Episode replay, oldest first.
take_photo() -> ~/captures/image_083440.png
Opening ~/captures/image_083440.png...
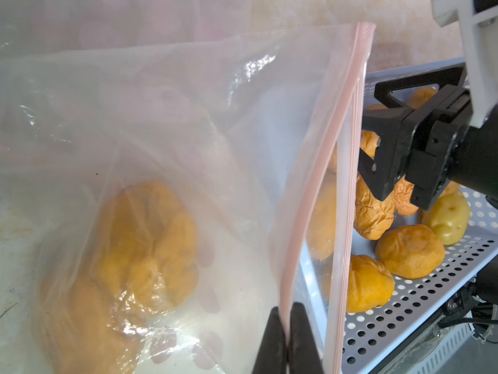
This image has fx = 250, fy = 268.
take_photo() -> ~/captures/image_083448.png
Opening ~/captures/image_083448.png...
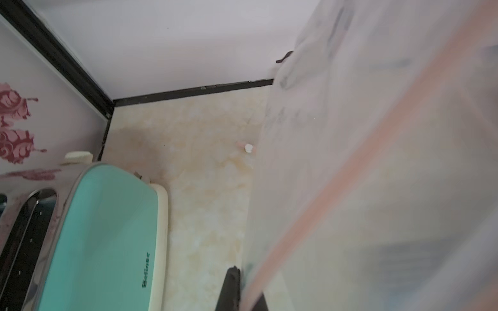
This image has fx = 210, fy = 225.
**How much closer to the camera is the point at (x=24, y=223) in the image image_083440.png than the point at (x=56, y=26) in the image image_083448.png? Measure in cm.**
17.8

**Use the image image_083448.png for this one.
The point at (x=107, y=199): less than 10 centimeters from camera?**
no

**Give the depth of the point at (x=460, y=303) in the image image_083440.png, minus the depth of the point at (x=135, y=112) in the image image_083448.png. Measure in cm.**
-15.6

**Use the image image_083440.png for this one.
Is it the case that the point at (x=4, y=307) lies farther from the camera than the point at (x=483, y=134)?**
yes

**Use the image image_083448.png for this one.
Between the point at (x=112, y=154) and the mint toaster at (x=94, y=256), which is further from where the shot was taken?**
point at (x=112, y=154)

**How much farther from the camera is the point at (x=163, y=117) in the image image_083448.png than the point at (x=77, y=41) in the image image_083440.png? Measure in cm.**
27.9

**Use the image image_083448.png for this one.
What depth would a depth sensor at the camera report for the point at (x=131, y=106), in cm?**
53.3

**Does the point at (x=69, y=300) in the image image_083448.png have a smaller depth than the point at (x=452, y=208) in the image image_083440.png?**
yes

